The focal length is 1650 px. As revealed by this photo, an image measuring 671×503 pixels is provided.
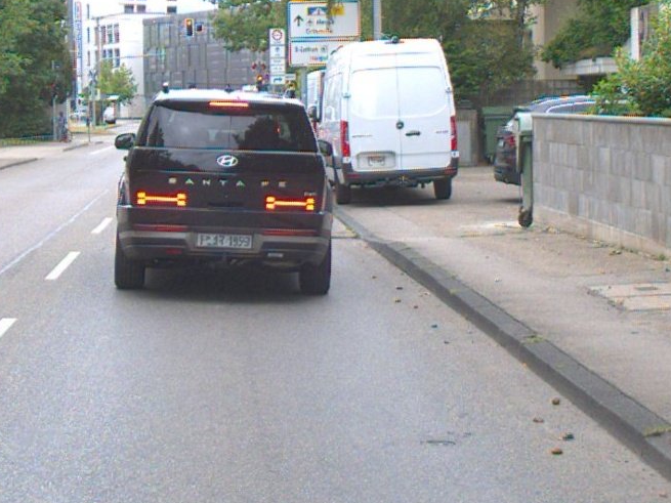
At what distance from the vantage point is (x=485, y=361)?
1081 cm

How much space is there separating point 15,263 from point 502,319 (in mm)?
6252

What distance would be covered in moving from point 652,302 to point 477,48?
31331mm

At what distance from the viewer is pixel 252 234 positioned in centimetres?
1339

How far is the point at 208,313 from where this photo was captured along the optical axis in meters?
13.0

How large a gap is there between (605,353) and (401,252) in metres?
8.10

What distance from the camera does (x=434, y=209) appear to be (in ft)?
83.3

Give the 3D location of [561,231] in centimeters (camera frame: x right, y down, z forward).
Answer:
(260, -23, 1924)

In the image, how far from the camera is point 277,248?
13299 millimetres

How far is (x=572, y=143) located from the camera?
18925 millimetres

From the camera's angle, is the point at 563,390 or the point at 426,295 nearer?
the point at 563,390

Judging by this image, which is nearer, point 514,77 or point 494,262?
point 494,262

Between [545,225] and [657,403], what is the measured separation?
478 inches

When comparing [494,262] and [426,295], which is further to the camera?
[494,262]

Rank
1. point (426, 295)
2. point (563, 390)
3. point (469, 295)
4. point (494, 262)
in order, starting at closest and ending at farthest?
point (563, 390) < point (469, 295) < point (426, 295) < point (494, 262)

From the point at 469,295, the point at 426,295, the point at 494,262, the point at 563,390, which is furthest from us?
the point at 494,262

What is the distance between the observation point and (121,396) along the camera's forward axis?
900cm

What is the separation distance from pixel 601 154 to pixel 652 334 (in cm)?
712

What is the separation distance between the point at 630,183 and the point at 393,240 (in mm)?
4077

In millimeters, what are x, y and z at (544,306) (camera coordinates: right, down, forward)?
(1535, 380, 12346)

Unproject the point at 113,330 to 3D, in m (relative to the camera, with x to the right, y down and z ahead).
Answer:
(-1.58, 0.54, 11.77)

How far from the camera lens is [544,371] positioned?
10225 millimetres

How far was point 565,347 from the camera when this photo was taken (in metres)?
10.4
